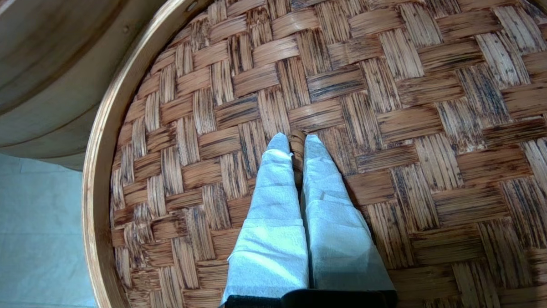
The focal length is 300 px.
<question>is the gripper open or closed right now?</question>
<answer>it looks nearly closed, with just a narrow gap between the fingertips.</answer>
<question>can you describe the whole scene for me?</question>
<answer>two light-coloured gripper fingers point down at a brown woven surface with a curved wooden rim. at the upper left there's another round, wooden-looking piece, and a pale surface shows below it at the left edge.</answer>
<question>For the spot at pixel (267, 60) and the weave located at (388, 103), which is farther from the camera?</question>
<answer>My answer is the spot at pixel (267, 60).</answer>
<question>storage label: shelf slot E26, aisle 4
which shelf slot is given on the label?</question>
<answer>the shelf slot is E26.</answer>
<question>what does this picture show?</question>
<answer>a gripper with two pale wrapped fingers reaching over a round, woven surface that looks like bamboo.</answer>
<question>Compare the depth of the spot at pixel (137, 185) and the spot at pixel (391, 62); which is closer to the camera?</question>
<answer>Pretty sure it's the spot at pixel (391, 62).</answer>
<question>how far the weave located at (388, 103) from the spot at pixel (453, 21)
Answer in centimeters.</question>
<answer>Somewhere around 4.8 cm.</answer>
